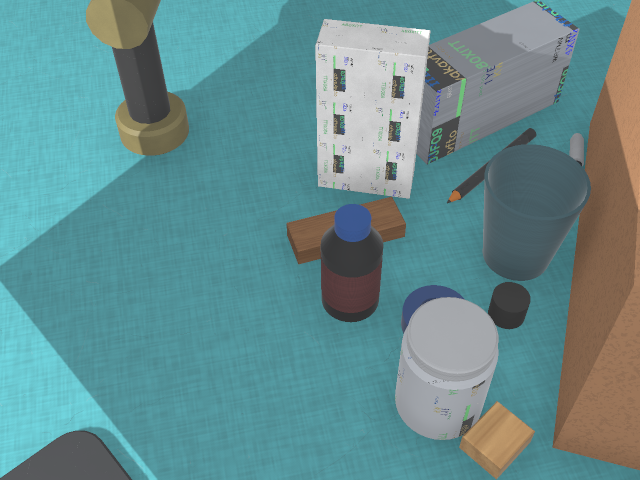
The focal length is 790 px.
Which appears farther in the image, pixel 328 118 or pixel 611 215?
pixel 328 118

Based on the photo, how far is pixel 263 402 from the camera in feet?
2.167

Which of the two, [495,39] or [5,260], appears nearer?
[5,260]

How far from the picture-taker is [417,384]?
58.3 centimetres

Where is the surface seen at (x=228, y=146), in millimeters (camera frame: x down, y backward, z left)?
(-102, -858, 100)

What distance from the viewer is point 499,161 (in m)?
0.705

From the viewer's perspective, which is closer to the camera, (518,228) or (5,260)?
(518,228)

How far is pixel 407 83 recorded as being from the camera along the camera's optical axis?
2.274 feet

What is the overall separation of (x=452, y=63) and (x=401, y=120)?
0.106 metres

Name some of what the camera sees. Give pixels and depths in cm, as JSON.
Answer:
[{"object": "bottle", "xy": [351, 265], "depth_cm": 64.9}, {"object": "cup", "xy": [532, 193], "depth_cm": 74.0}]

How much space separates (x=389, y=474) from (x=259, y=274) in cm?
22.7

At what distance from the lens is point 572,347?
0.644m

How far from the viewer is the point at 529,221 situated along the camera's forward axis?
2.152 feet

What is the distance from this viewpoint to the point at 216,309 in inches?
28.39

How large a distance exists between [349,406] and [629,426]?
8.56 inches

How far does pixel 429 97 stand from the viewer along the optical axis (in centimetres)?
77.5

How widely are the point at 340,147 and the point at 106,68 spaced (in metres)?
0.348

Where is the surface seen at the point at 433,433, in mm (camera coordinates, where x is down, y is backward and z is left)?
(153, -624, -90)
